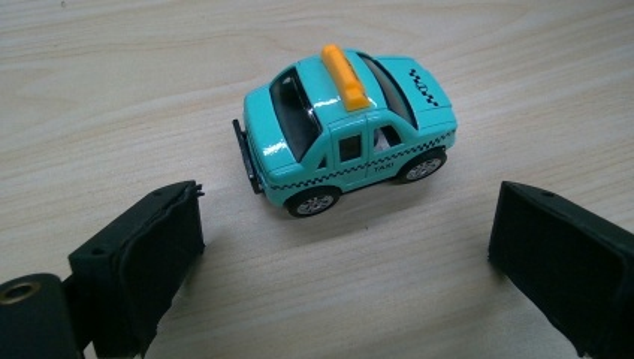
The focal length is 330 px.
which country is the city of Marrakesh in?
Morocco
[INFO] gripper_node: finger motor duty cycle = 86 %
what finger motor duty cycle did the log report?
The log reported a finger motor duty cycle of 86 %.
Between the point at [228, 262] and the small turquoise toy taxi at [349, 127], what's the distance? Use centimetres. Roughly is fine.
I get 5 cm.
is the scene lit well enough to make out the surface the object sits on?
Yes, the lighting is bright enough to see the wood grain on the surface.
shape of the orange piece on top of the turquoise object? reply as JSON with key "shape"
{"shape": "elongated bar"}
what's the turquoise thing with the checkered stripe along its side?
It's a toy taxi.
